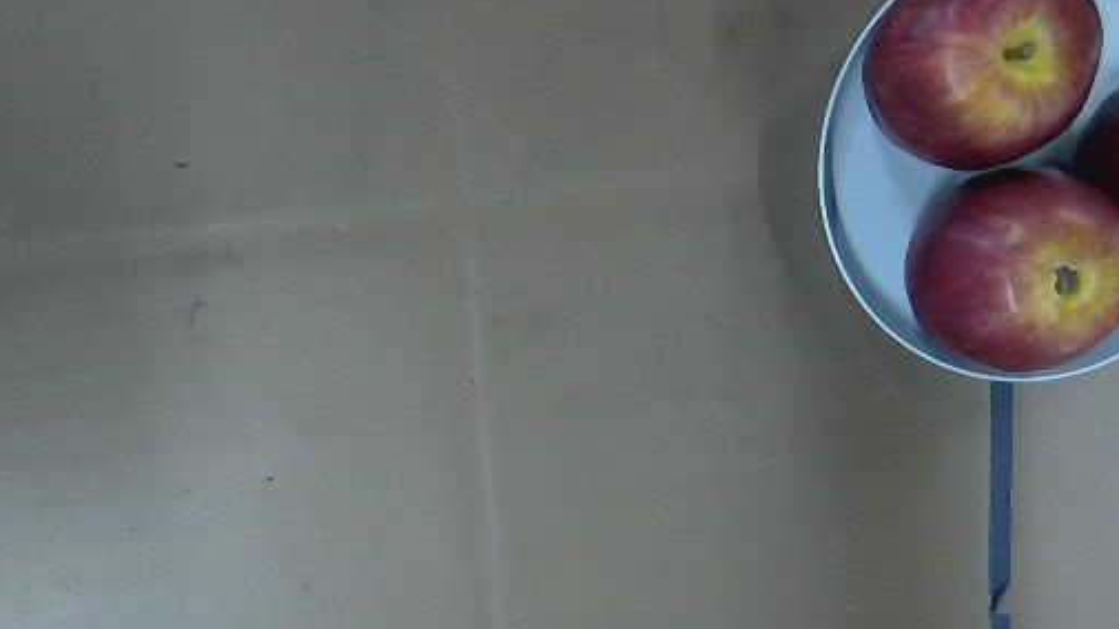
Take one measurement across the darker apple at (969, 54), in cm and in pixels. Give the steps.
Actual span ~ 7.8 cm
Edge pixels: (877, 24), (1087, 94)
Apparent span = sqrt((1087 - 877)**2 + (94 - 24)**2) = 221 px
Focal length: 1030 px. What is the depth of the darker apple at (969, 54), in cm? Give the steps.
Distance from the camera = focal length * actual span / apparent span = 1030 * 7.8 / 221 = 36.4 cm
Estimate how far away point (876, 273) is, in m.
0.44
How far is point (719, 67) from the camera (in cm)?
43.1
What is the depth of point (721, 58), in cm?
43.1
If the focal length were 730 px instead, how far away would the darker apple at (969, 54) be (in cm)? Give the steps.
Distance from the camera = focal length * actual span / apparent span = 730 * 7.8 / 221 = 25.8 cm
